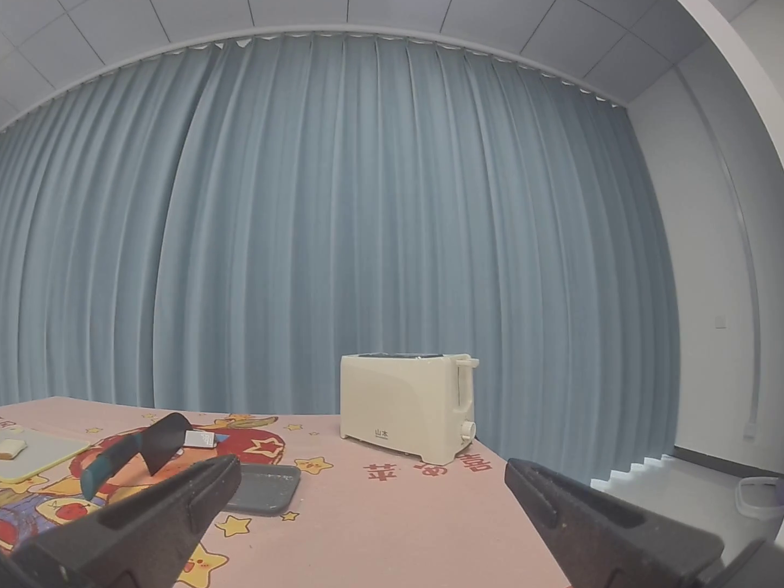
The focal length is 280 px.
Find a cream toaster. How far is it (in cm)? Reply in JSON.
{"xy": [409, 421], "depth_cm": 41.7}
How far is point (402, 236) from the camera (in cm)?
127.1
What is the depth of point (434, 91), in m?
1.364
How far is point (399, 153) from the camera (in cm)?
130.8
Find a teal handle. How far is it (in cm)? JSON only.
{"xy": [133, 448], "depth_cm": 26.9}
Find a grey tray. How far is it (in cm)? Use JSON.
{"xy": [266, 489], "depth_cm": 30.3}
